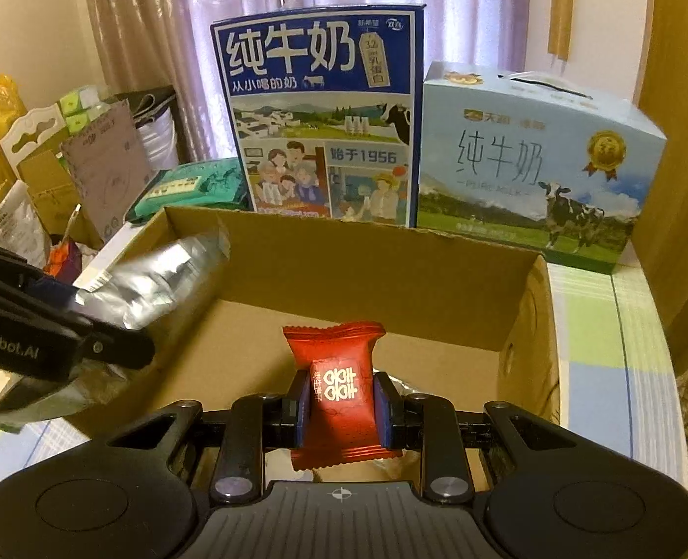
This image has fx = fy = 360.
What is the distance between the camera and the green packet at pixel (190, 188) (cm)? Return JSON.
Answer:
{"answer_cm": 49.7}
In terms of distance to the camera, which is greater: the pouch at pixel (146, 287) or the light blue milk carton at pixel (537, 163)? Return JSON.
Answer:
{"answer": "light blue milk carton"}
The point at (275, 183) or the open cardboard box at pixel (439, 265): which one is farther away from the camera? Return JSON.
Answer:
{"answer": "point at (275, 183)"}
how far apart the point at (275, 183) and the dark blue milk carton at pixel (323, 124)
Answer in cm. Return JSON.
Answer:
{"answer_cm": 11.1}
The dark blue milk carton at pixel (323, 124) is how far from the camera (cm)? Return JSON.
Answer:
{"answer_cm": 38.3}
